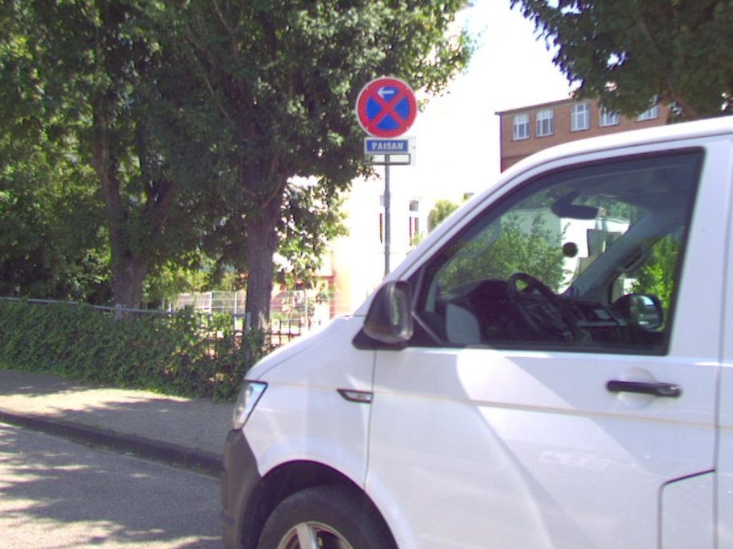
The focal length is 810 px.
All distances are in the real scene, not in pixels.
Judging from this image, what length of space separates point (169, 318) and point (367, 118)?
449 inches

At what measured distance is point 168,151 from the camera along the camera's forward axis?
1053 centimetres

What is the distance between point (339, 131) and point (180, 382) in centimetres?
356

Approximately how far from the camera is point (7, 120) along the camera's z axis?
1065 centimetres

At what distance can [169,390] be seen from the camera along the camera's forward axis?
965cm

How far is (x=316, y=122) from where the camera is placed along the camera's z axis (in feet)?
34.9

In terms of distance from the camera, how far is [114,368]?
408 inches

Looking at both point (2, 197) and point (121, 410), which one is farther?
point (2, 197)

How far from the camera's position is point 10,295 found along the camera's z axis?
56.9 feet

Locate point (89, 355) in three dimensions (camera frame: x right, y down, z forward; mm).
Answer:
(-3803, 1076, 10837)

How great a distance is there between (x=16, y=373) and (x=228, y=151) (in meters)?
4.97

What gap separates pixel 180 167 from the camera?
36.0 feet

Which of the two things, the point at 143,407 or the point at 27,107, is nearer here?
the point at 143,407

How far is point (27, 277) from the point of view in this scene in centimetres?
1575

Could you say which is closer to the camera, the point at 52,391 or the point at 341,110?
the point at 341,110

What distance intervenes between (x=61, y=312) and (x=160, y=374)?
8.78 metres

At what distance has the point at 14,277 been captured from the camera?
16.5m

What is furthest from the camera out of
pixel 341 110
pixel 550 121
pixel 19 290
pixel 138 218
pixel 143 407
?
pixel 550 121

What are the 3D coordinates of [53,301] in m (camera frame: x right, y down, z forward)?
(-6.46, 0.55, 16.22)

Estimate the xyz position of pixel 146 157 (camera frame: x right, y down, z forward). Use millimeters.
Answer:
(-3223, -1662, 11501)

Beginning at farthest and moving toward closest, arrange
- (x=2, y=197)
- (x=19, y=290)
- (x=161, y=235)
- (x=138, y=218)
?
(x=19, y=290)
(x=2, y=197)
(x=138, y=218)
(x=161, y=235)

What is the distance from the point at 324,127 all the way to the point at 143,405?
4.04 metres

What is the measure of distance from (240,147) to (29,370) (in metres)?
4.64
